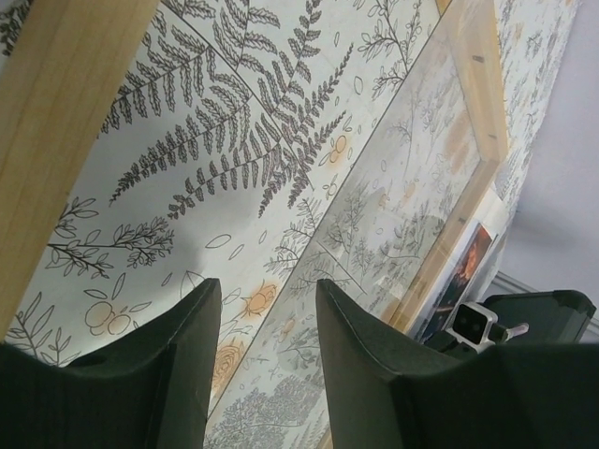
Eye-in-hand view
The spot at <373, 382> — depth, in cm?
I'd estimate 6.3 centimeters.
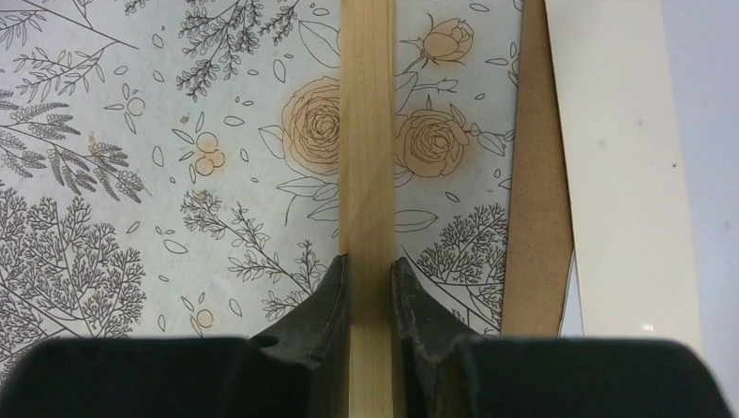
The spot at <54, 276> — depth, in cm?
I'd estimate 17.5 centimeters.
